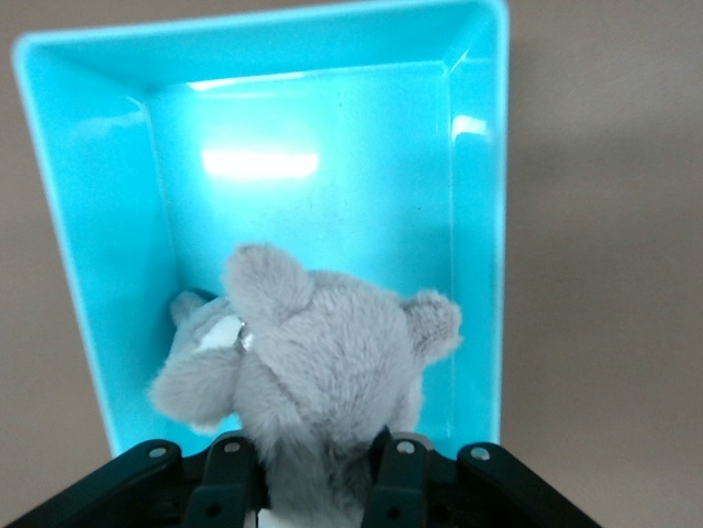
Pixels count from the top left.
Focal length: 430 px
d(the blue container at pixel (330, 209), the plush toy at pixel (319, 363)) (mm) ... 208
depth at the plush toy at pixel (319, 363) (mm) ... 128
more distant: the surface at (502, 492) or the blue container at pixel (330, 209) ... blue container at pixel (330, 209)
